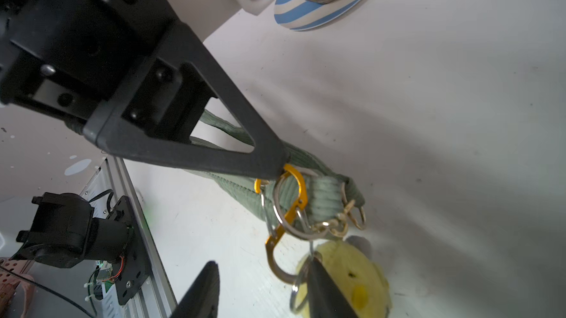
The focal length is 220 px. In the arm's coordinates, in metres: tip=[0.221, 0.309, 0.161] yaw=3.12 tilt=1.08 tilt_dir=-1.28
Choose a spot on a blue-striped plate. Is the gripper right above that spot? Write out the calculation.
Blue-striped plate: at (298, 14)
Going straight down, the gripper lands at: (340, 280)
Gap right in the image ≈ -0.003 m
Gap up in the image ≈ 0.393 m
Image right, in the arm's axes = (cos(yaw), sin(yaw)) = (cos(3.12), sin(3.12)) = (-1.000, 0.022)
Image up, in the arm's axes = (-sin(yaw), cos(yaw)) = (-0.022, -1.000)
Move = gap right × image right + gap up × image up = -0.003 × (-1.000, 0.022) + 0.393 × (-0.022, -1.000) = (-0.006, -0.393) m
Target = tip + move = (0.221, 0.309) + (-0.006, -0.393) = (0.215, -0.084) m
Length of the move = √((-0.006)² + (-0.393)²) = 0.393 m
Lined up (within 0.02 m)? 0.393 ≥ 0.02, so no
